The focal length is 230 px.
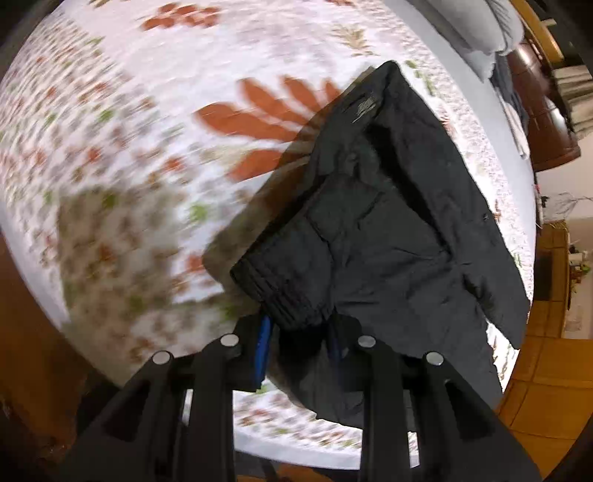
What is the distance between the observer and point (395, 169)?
0.636 feet

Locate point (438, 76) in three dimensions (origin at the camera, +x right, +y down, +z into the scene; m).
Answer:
(0.325, -0.388, 0.341)

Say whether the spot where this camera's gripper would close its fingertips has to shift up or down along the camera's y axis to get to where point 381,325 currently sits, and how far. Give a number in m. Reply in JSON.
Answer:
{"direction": "down", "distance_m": 0.028}

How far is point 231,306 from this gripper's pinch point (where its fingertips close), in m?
0.040

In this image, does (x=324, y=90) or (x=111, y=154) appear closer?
(x=111, y=154)

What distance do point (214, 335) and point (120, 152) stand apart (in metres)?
0.129

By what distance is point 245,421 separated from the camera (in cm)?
13.5

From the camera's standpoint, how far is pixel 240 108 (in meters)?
0.140

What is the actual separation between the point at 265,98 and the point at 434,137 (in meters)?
0.229

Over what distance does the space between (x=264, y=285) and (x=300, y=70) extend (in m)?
0.194

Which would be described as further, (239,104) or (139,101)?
(239,104)

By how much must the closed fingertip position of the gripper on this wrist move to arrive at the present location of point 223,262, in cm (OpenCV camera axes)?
(-4.4, -2.4, 0.2)

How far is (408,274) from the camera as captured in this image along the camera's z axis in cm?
18.6

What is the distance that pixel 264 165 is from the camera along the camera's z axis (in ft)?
0.487

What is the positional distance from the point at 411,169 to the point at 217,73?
0.647 feet

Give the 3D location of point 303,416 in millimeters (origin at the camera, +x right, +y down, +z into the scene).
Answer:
(5, 146, 154)

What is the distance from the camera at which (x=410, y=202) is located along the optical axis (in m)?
0.208

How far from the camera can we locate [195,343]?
4.78 inches

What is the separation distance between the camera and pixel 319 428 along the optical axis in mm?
161

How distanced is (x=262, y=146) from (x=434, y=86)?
43.6 cm

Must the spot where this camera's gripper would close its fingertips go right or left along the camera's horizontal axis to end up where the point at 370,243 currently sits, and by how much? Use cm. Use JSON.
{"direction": "right", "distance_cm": 5.5}

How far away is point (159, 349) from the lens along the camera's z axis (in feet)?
0.362

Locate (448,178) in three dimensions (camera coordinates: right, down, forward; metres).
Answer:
(0.198, -0.088, 0.244)

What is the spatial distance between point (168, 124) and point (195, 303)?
11.5 cm

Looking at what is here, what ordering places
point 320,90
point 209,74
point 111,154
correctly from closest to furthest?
1. point 111,154
2. point 209,74
3. point 320,90

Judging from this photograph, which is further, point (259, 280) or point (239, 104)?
point (239, 104)

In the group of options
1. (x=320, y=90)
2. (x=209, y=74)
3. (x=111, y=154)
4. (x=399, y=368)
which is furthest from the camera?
(x=320, y=90)
